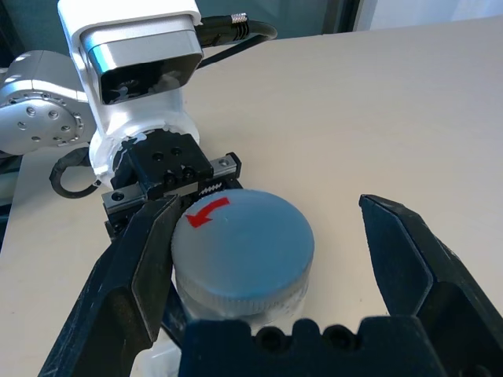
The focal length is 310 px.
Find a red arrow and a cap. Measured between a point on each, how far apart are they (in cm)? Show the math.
Red arrow: at (198, 219), depth ≈ 10.8 cm
Cap: at (215, 236), depth ≈ 10.3 cm
Offset across the image ≈ 0.8 cm
Depth offset = 10.8 - 10.3 = 0.5 cm
Straight-line distance = √(offset across the image² + depth offset²) = √(0.8² + 0.5²) = 0.9 cm
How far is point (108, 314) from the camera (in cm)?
6.8
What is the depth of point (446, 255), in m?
0.086
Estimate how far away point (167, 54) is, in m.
0.132
